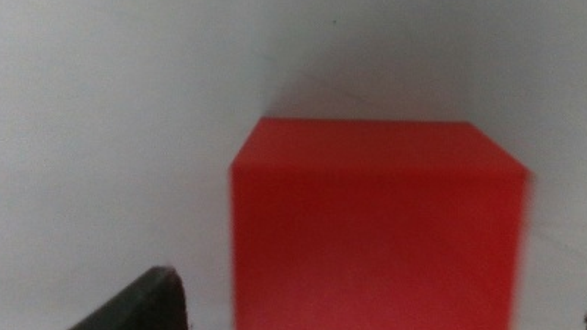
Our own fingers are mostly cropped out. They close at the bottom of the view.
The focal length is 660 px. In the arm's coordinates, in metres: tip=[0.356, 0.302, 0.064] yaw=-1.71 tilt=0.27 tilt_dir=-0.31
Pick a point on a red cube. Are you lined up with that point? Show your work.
Red cube: pixel (377, 251)
Where the gripper would land: (378, 324)
Error right in the picture ≈ -0.001 m
Error up in the picture ≈ 0.016 m
Picture right, in the arm's axes = (cos(yaw), sin(yaw)) = (cos(-1.71), sin(-1.71)) = (-0.139, -0.990)
Picture up, in the arm's axes = (-sin(yaw), cos(yaw)) = (0.990, -0.139)
Move = error right × picture right + error up × picture up = -0.001 × (-0.139, -0.990) + 0.016 × (0.990, -0.139) = (0.016, -0.001) m
Goal = tip + move = (0.356, 0.302) + (0.016, -0.001) = (0.372, 0.301) m
Length of the move = √(0.016² + (-0.001)²) = 0.016 m
Lined up (within 0.02 m)? 0.016 < 0.02, so yes
